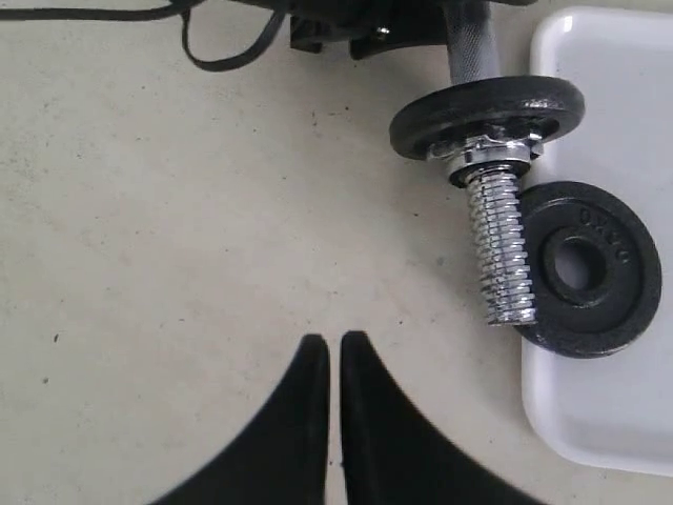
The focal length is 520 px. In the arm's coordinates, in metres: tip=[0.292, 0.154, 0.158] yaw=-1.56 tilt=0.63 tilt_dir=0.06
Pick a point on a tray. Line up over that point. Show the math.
Tray: pixel (610, 416)
Spot straight below the gripper: (338, 371)
Gap right in the image ≈ 0.141 m
Gap up in the image ≈ -0.020 m
Image right, in the arm's axes = (cos(yaw), sin(yaw)) = (cos(-1.56), sin(-1.56)) = (0.011, -1.000)
Image up, in the arm's axes = (-sin(yaw), cos(yaw)) = (1.000, 0.011)
Move = gap right × image right + gap up × image up = 0.141 × (0.011, -1.000) + (-0.020) × (1.000, 0.011) = (-0.018, -0.141) m
Goal = tip + move = (0.292, 0.154) + (-0.018, -0.141) = (0.274, 0.013) m
Length of the move = √((-0.018)² + (-0.141)²) = 0.142 m
Lined up before moving (within 0.02 m)? 0.142 ≥ 0.02, so no
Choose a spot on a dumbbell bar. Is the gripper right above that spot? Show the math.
Dumbbell bar: pixel (504, 254)
Spot straight below the gripper: (338, 371)
Gap right in the image ≈ 0.072 m
Gap up in the image ≈ 0.050 m
Image right, in the arm's axes = (cos(yaw), sin(yaw)) = (cos(-1.56), sin(-1.56)) = (0.011, -1.000)
Image up, in the arm's axes = (-sin(yaw), cos(yaw)) = (1.000, 0.011)
Move = gap right × image right + gap up × image up = 0.072 × (0.011, -1.000) + 0.050 × (1.000, 0.011) = (0.051, -0.071) m
Goal = tip + move = (0.292, 0.154) + (0.051, -0.071) = (0.343, 0.083) m
Length of the move = √(0.051² + (-0.071)²) = 0.087 m
Lined up (within 0.02 m)? 0.087 ≥ 0.02, so no
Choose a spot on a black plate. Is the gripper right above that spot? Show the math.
Black plate: pixel (623, 300)
Spot straight below the gripper: (338, 371)
Gap right in the image ≈ 0.145 m
Gap up in the image ≈ 0.037 m
Image right, in the arm's axes = (cos(yaw), sin(yaw)) = (cos(-1.56), sin(-1.56)) = (0.011, -1.000)
Image up, in the arm's axes = (-sin(yaw), cos(yaw)) = (1.000, 0.011)
Move = gap right × image right + gap up × image up = 0.145 × (0.011, -1.000) + 0.037 × (1.000, 0.011) = (0.039, -0.145) m
Goal = tip + move = (0.292, 0.154) + (0.039, -0.145) = (0.331, 0.009) m
Length of the move = √(0.039² + (-0.145)²) = 0.150 m
Lined up (within 0.02 m)? 0.150 ≥ 0.02, so no
